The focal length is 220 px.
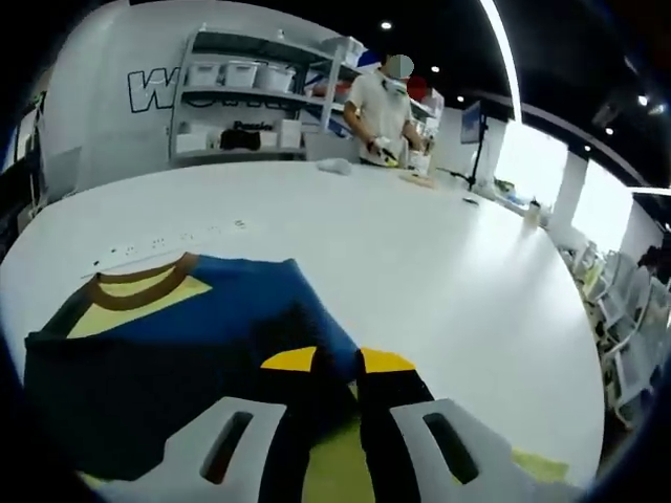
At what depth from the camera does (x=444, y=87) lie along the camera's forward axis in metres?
3.055

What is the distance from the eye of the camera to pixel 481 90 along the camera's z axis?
2.747m

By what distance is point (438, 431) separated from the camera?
46mm
